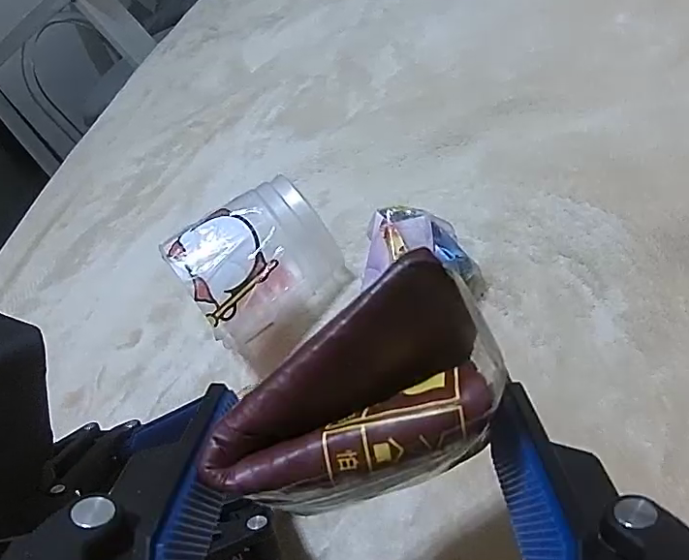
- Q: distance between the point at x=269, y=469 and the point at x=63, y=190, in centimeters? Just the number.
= 71.7
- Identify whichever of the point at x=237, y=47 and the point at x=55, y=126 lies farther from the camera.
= point at x=55, y=126
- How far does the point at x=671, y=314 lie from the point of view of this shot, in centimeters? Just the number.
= 19.0
